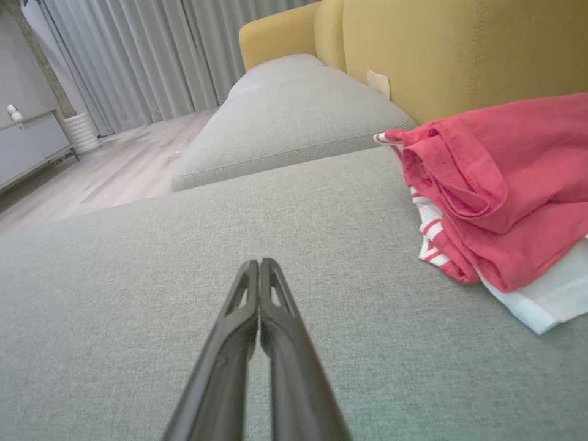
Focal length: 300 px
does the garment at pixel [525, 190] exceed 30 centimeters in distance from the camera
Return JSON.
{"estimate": false}
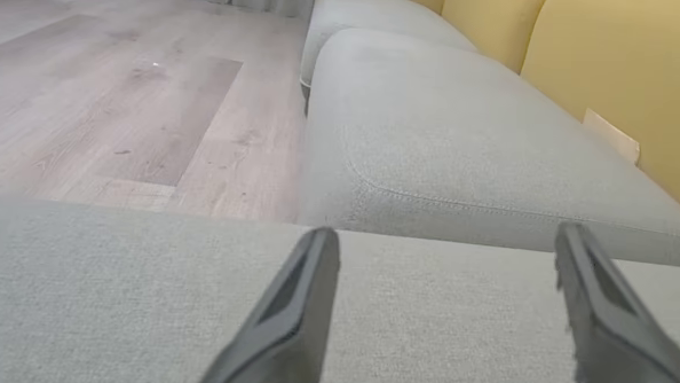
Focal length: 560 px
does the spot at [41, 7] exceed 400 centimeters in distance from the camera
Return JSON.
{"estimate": false}
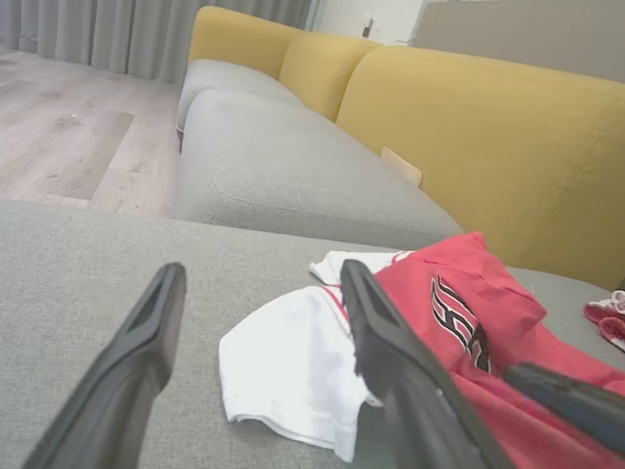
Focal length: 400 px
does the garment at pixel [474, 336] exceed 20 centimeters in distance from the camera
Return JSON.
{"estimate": true}
